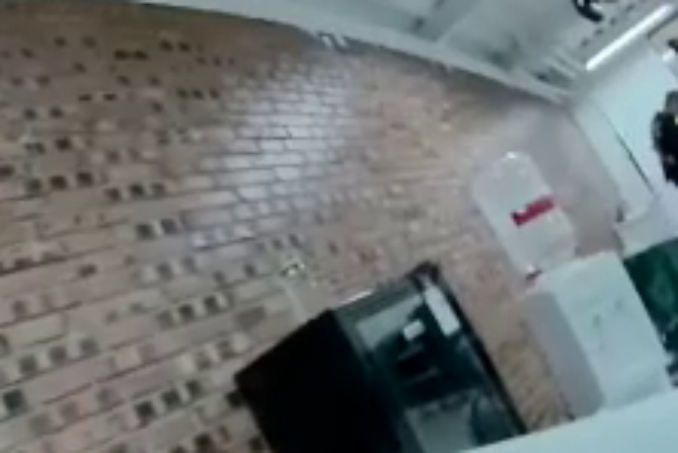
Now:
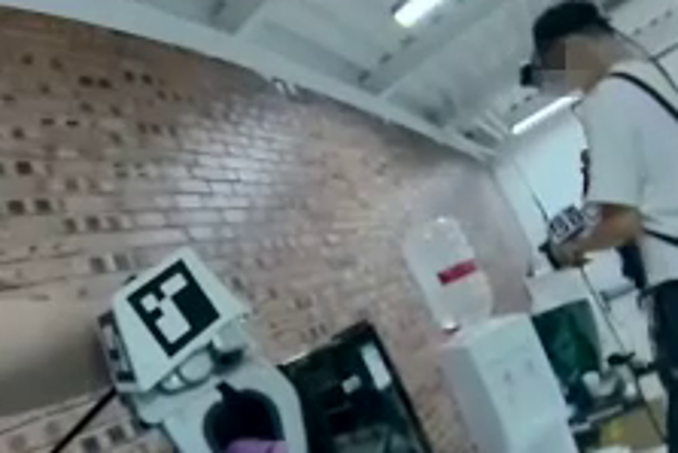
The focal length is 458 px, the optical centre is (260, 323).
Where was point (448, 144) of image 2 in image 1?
[519, 87]
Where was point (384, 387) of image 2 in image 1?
[452, 332]
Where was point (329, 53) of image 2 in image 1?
[378, 3]
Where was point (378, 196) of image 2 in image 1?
[444, 143]
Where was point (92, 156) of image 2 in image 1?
[133, 126]
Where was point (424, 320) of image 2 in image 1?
[504, 271]
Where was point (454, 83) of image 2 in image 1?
[517, 22]
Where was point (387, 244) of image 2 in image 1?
[458, 193]
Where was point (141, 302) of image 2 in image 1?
moved
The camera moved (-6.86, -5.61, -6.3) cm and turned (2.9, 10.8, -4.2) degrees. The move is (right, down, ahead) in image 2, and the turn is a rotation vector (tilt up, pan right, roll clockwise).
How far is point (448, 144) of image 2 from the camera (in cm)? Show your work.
Same point in image 1: (519, 87)
Lens distortion: too large to triangulate
Depth ≈ 424.7 cm
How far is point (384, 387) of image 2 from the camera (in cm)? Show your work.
Same point in image 1: (452, 332)
Lens distortion: too large to triangulate
Depth ≈ 103.6 cm
